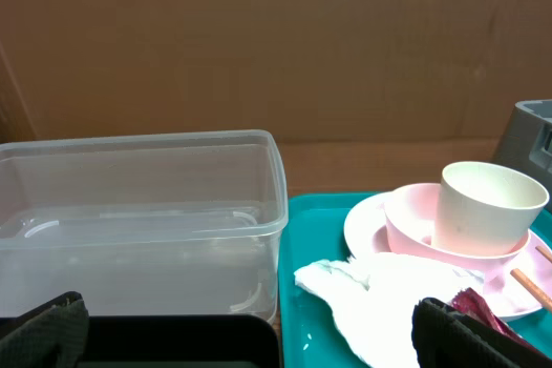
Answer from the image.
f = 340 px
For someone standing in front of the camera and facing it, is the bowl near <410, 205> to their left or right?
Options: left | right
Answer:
left
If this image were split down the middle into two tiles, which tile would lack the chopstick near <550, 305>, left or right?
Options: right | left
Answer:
left
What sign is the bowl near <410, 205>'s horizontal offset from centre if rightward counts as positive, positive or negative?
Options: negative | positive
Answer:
positive
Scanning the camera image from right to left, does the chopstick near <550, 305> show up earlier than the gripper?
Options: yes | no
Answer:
yes
